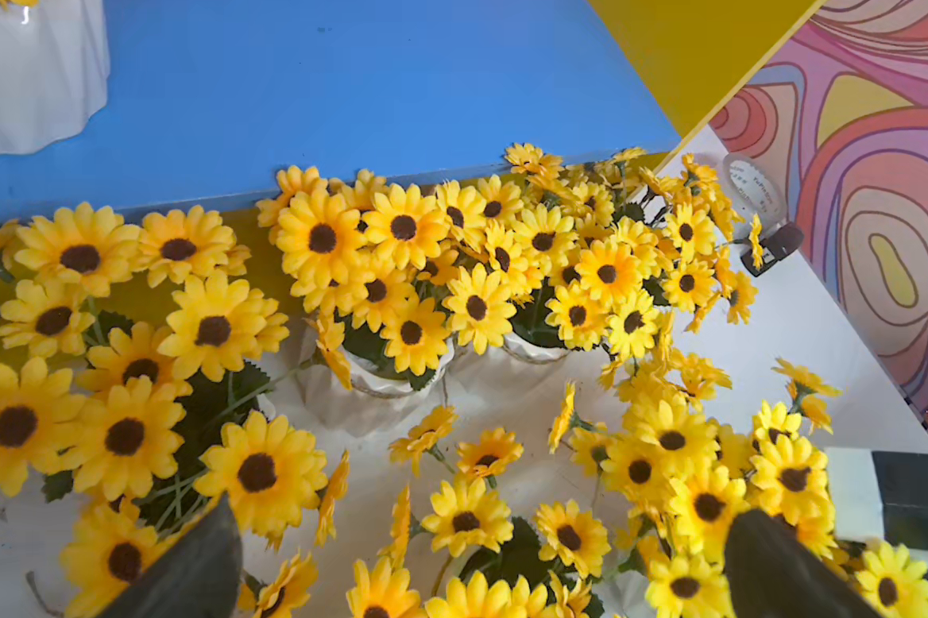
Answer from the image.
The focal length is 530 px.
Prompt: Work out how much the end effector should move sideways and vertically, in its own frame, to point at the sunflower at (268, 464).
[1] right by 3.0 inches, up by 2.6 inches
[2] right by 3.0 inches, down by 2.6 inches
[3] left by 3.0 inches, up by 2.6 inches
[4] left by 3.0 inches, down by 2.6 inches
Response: 4

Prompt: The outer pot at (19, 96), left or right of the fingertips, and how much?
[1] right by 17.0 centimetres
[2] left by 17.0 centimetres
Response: 2

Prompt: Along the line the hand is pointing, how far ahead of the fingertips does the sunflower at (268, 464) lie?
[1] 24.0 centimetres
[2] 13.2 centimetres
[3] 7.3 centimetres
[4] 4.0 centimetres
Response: 3

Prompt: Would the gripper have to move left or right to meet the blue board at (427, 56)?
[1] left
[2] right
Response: 1

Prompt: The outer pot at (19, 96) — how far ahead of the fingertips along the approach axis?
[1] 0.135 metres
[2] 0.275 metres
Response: 1

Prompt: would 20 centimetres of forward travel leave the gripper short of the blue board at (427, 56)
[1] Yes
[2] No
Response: 1

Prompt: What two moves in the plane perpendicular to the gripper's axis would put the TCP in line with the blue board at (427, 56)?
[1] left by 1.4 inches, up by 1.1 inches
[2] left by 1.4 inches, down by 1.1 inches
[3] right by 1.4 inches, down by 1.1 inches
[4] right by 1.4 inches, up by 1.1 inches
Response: 1

